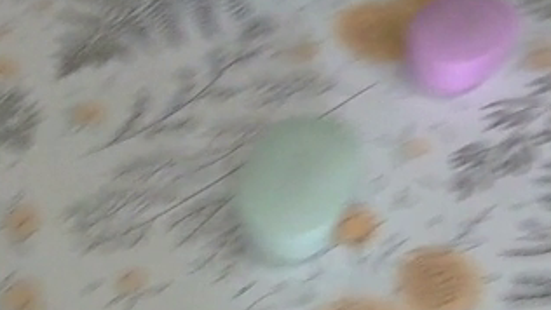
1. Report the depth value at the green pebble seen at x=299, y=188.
0.253 metres
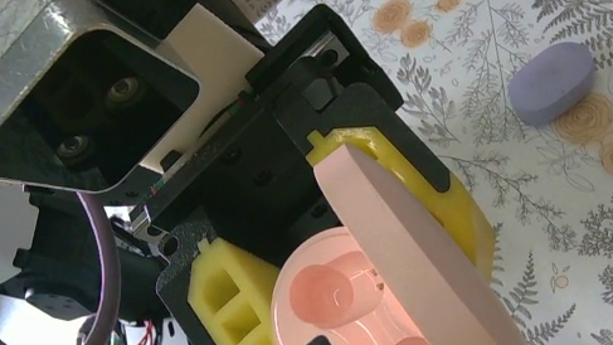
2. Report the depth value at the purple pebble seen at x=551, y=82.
0.330 metres
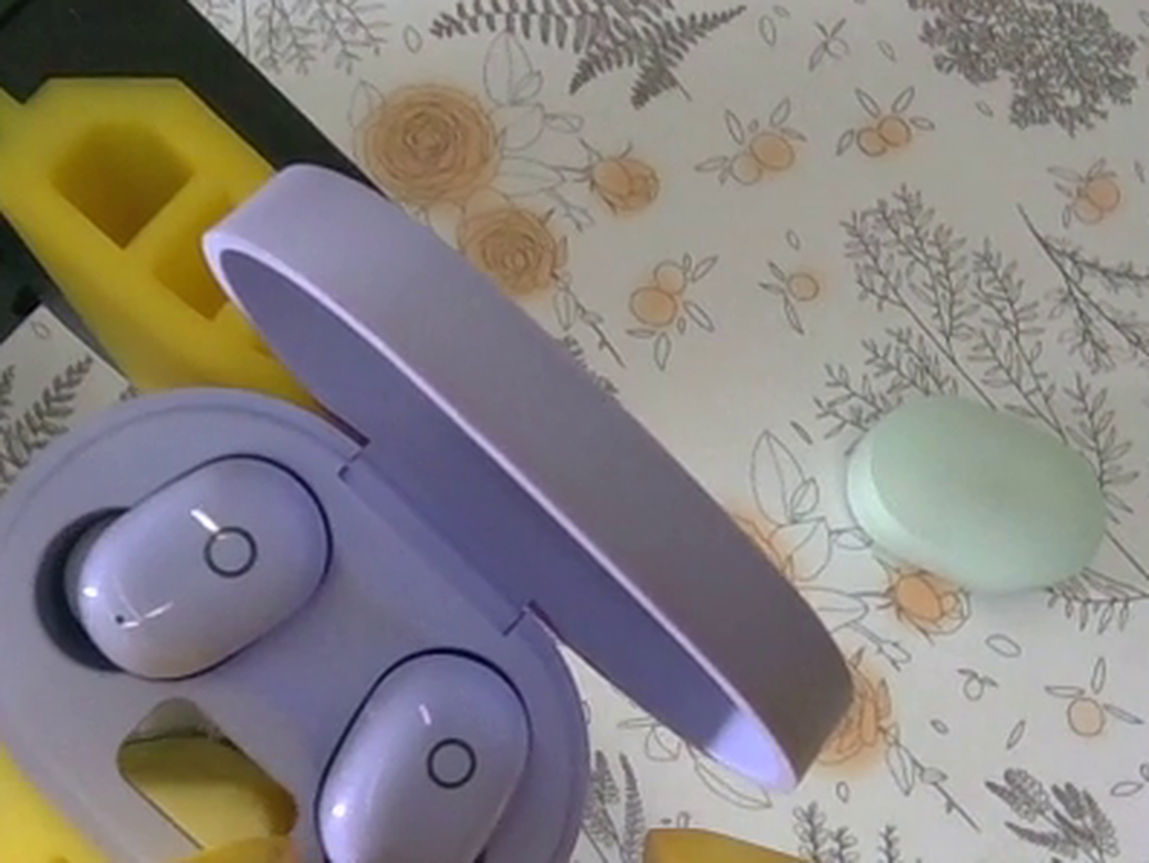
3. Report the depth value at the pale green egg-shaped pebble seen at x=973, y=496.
0.271 metres
